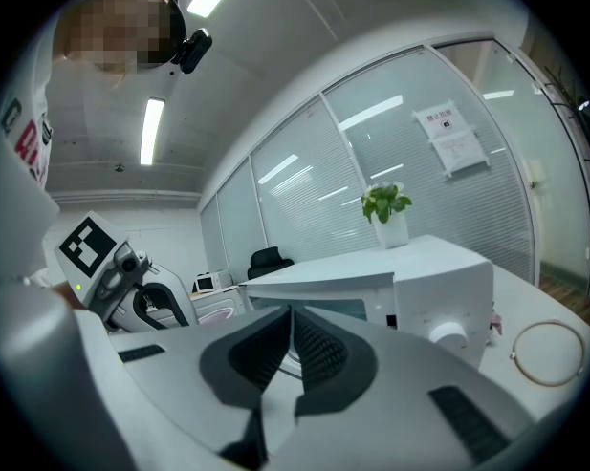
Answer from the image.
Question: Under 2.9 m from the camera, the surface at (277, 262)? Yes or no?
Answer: yes

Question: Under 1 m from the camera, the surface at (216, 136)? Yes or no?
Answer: no

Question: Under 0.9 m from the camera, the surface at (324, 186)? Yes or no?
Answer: no

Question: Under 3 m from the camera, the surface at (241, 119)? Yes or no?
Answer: yes

